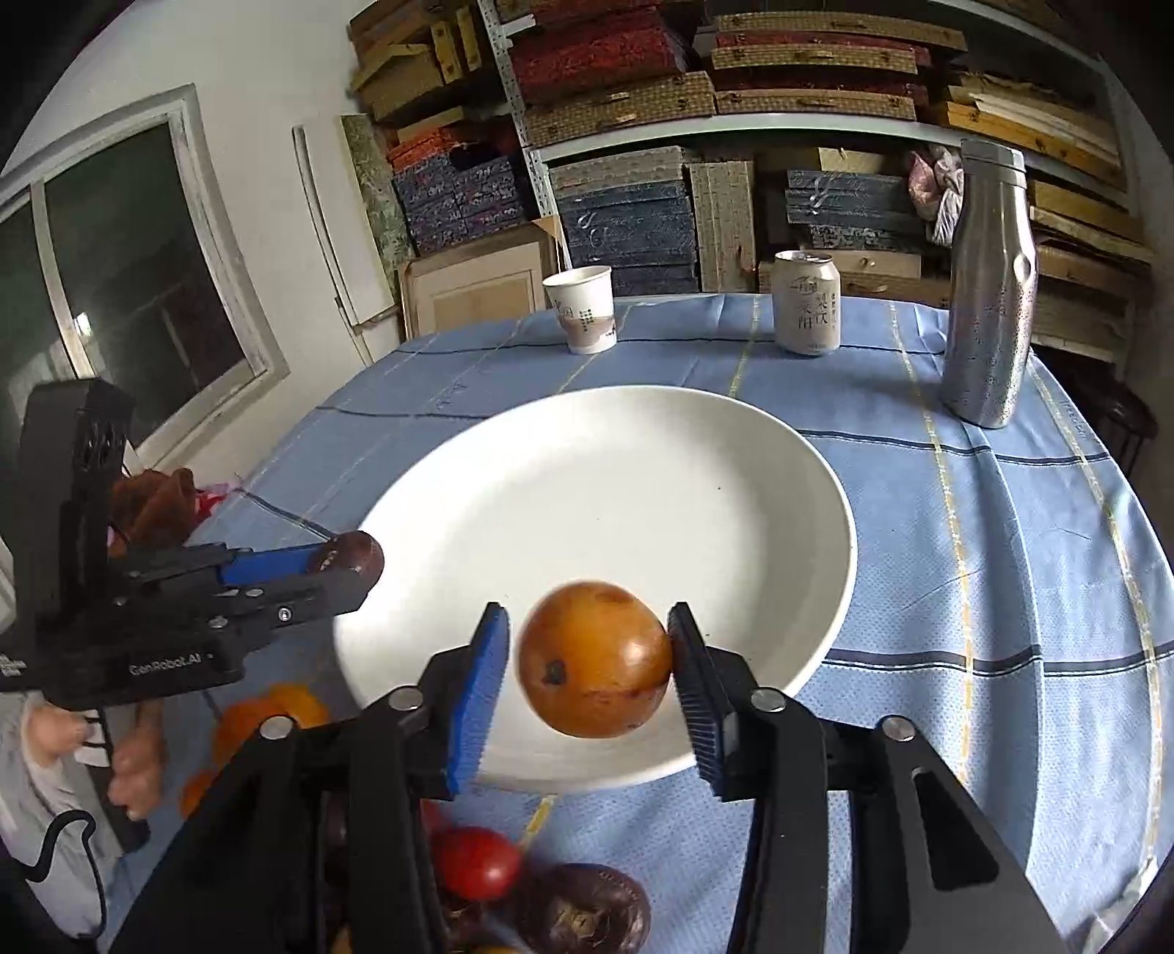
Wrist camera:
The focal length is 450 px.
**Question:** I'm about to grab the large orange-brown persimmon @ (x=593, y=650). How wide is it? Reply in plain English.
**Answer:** I'd put it at 37 millimetres.

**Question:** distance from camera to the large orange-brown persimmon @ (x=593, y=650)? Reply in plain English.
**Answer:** The camera is 96 millimetres from the large orange-brown persimmon @ (x=593, y=650).

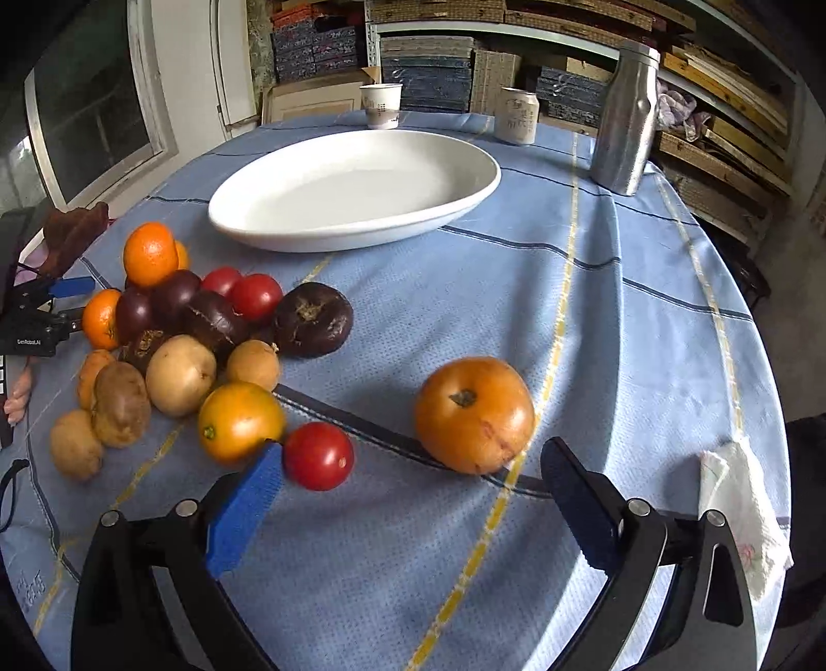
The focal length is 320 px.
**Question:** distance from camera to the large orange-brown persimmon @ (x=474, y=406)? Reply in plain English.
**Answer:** The camera is 101 millimetres from the large orange-brown persimmon @ (x=474, y=406).

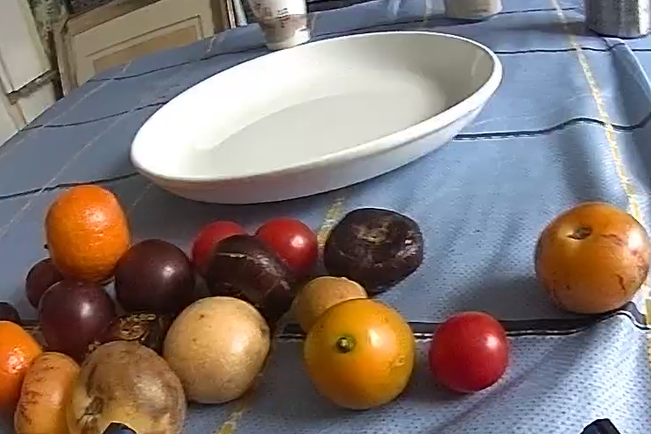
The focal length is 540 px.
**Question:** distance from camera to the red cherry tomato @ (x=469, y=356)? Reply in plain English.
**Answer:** The camera is 171 millimetres from the red cherry tomato @ (x=469, y=356).

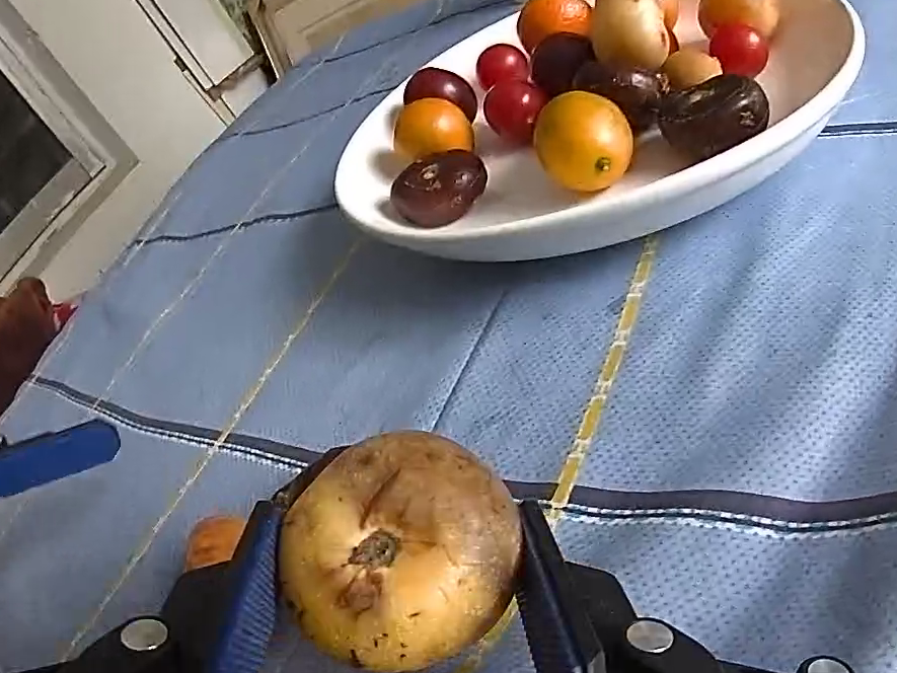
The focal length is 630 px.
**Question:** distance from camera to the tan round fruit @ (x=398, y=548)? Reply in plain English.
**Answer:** The camera is 99 millimetres from the tan round fruit @ (x=398, y=548).

